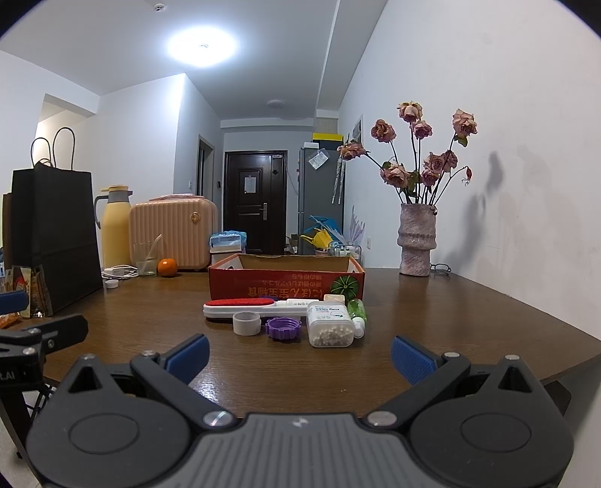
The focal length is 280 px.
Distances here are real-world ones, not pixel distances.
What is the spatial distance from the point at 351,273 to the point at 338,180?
9.874 ft

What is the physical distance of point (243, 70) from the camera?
8.770 ft

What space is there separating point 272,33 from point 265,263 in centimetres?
252.2

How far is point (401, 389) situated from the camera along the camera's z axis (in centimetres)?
28.0

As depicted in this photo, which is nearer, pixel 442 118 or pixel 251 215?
pixel 442 118

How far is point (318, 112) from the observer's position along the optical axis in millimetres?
3718

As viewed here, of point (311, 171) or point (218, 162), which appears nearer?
point (311, 171)

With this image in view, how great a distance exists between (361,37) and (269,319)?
256.5 centimetres

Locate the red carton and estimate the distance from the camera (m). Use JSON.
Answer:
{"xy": [285, 280], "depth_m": 0.569}

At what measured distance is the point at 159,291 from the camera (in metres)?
0.63

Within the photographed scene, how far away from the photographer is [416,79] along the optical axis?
3.638ft

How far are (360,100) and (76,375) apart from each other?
2.91 meters

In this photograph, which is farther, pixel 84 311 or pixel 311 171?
pixel 311 171

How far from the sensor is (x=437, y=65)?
88.0 cm

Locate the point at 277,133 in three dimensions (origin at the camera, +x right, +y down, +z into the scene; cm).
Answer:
(-47.2, -259.3, 479.3)

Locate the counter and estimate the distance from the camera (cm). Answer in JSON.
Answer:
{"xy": [469, 300], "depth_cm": 60.8}

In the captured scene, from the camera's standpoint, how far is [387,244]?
1.81 metres

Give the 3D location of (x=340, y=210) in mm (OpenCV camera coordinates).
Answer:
(476, -748, 3404)

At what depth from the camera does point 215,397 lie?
0.26 m

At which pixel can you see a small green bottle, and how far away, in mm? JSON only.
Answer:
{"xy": [357, 308], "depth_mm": 465}
